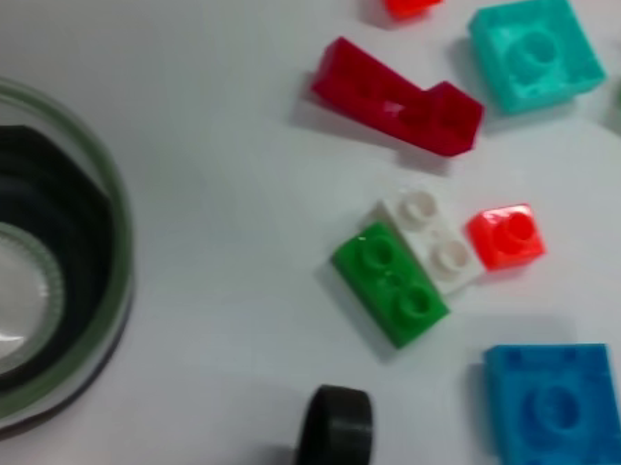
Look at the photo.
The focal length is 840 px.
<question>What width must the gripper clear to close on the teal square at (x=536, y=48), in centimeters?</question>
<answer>3.4</answer>
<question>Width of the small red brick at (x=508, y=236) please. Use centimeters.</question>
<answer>1.8</answer>
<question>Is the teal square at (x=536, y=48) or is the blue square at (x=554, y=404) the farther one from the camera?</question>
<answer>teal square</answer>
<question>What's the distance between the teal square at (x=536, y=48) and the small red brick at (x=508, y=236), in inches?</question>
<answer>2.5</answer>
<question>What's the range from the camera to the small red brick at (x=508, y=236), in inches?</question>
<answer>9.2</answer>
